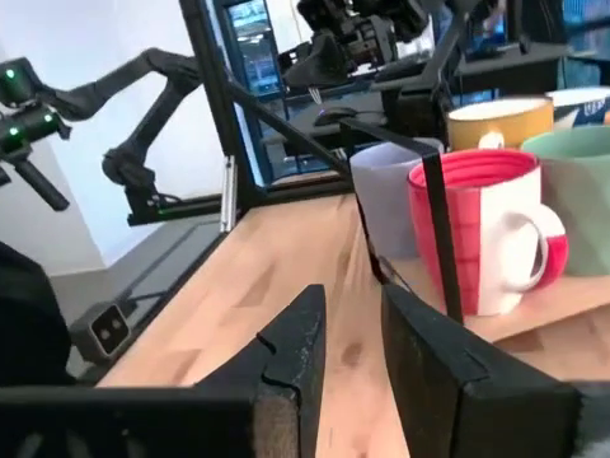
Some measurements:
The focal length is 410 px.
Would pixel x=121, y=246 be more than 100 cm from the camera in this shot? True or false?
true

pixel x=102, y=124 vs the red mug, which is further away
pixel x=102, y=124

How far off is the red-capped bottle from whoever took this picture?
can't see any red-capped bottle

